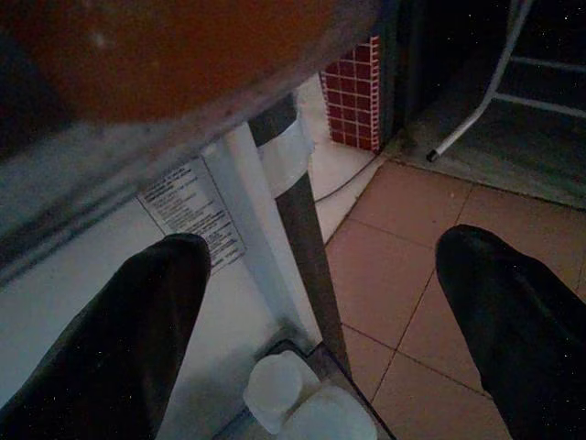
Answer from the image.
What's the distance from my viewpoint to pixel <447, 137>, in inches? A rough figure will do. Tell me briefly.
Close to 41 inches.

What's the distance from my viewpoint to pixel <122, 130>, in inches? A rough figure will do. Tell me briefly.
Close to 3 inches.

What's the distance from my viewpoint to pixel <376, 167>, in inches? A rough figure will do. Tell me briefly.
Close to 40 inches.

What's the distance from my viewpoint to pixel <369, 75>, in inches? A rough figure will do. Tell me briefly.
Close to 35 inches.

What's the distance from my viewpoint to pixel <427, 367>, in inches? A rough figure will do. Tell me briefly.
Close to 29 inches.

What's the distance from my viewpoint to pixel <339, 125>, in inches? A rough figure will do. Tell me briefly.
Close to 42 inches.

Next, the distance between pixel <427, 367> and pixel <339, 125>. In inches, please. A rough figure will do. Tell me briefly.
Somewhere around 26 inches.

